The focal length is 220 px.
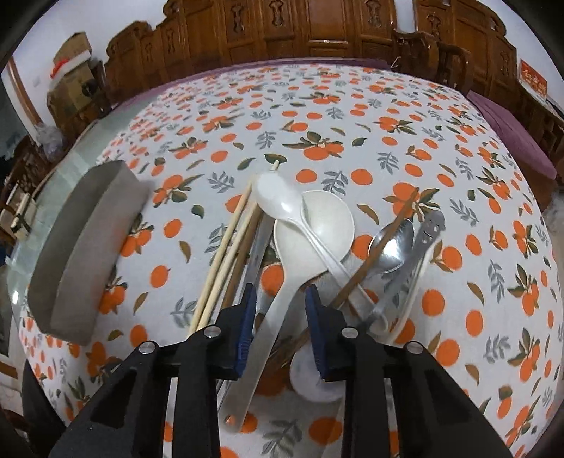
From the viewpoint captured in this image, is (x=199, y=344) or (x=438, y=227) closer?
(x=199, y=344)

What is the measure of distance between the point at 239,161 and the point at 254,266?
0.127 metres

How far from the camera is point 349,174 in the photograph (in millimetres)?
193

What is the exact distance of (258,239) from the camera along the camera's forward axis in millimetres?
169

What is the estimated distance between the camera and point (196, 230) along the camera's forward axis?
0.603ft

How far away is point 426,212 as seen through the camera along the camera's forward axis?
0.525 ft

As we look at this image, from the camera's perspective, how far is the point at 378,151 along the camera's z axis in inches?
8.14

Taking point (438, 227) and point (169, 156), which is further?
point (169, 156)

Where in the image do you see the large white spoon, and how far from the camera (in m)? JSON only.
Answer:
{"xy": [301, 264], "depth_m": 0.142}

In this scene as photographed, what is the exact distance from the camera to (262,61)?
0.845 meters

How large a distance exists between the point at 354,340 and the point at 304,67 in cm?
54.8

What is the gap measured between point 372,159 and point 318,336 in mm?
188

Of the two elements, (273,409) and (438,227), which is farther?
(438,227)

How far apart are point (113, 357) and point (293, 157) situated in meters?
0.266

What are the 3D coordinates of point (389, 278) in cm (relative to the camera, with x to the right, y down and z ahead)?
(7.7, 2.9, 13.9)

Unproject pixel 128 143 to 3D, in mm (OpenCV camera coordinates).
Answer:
(-314, -195, 334)

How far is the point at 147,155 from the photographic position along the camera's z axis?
278 millimetres

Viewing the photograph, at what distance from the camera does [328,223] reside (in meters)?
0.149
